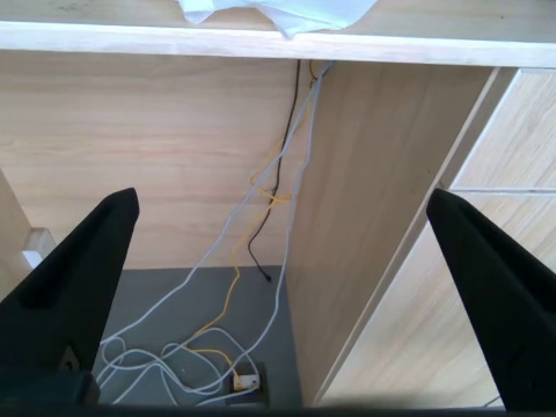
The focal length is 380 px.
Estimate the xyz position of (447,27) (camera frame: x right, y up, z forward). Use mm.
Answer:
(123, 132, 291)

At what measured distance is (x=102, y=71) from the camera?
72.3 centimetres

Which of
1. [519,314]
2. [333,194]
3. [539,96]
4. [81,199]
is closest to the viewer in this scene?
[519,314]

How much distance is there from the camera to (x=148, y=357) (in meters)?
0.997

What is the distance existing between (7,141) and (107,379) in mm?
626

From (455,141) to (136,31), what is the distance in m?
0.288

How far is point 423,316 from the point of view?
56.1cm

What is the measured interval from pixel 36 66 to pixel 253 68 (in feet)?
1.336

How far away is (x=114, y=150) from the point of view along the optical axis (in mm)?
850

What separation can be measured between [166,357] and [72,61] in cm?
74.1

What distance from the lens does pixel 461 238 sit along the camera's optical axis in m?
0.114

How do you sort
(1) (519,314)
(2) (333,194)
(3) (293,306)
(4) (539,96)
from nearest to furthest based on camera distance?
(1) (519,314) < (4) (539,96) < (2) (333,194) < (3) (293,306)

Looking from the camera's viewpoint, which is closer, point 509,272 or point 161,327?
point 509,272

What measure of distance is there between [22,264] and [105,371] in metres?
0.347

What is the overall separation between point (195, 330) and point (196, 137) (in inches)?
21.25

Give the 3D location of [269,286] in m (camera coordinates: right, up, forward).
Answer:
(-0.031, -0.238, 1.154)

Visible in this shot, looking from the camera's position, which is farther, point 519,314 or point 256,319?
point 256,319

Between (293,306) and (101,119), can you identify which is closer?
(101,119)

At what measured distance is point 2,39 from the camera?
24.7 cm

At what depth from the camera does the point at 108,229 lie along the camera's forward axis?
4.11 inches

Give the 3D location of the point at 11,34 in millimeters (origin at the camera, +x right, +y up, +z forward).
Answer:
(-176, 115, 245)

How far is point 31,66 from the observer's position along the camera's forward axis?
701 mm

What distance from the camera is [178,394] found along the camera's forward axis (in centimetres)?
95.1
